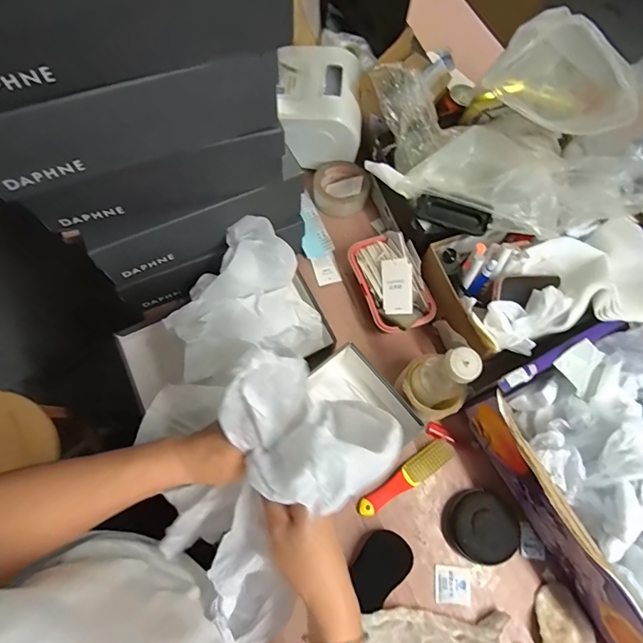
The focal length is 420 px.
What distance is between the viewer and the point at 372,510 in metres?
0.585

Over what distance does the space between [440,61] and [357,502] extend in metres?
0.753

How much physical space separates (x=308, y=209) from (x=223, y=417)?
0.495m

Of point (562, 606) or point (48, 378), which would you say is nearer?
point (562, 606)

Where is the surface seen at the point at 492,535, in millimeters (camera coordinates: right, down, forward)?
(227, 283, 550)

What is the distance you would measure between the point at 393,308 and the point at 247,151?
0.310 m

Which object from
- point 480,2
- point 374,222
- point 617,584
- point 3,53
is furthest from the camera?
point 480,2

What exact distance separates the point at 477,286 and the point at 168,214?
17.16 inches

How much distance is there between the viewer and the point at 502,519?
0.556 meters

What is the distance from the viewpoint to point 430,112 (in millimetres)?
683

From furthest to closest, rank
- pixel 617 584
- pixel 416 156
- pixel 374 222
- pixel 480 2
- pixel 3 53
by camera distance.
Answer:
pixel 480 2
pixel 374 222
pixel 416 156
pixel 617 584
pixel 3 53

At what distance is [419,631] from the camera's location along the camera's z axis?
0.536 m

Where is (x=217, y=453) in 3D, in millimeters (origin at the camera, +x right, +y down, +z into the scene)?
(-99, 126, 397)

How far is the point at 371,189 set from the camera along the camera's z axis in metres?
0.741

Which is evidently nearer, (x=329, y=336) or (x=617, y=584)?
(x=617, y=584)

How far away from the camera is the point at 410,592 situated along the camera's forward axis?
21.82 inches

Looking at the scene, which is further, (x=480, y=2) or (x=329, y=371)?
(x=480, y=2)

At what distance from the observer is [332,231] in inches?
30.96

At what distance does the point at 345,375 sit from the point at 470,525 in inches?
10.36

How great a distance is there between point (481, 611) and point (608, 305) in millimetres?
437

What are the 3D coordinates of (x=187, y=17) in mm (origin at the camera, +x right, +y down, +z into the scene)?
(-107, -244, 334)

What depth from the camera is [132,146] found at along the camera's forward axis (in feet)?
1.393

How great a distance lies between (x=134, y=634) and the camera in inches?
11.07
